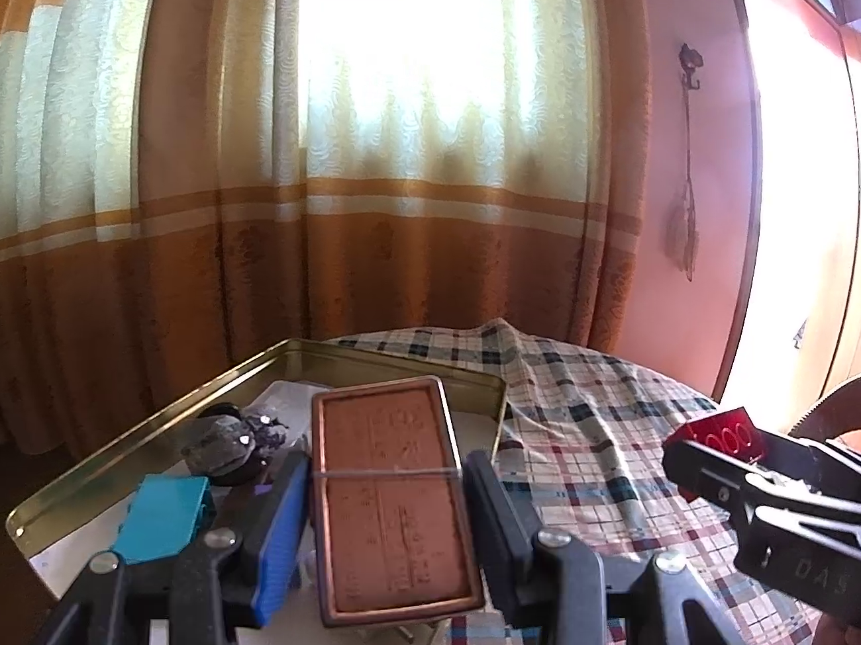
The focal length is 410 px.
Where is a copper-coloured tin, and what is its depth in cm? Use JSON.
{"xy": [396, 558], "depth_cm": 9.2}
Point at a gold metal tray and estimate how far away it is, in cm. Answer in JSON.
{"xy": [112, 472], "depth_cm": 19.1}
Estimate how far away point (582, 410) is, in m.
0.34
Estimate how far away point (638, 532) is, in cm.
20.8
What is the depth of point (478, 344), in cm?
47.1
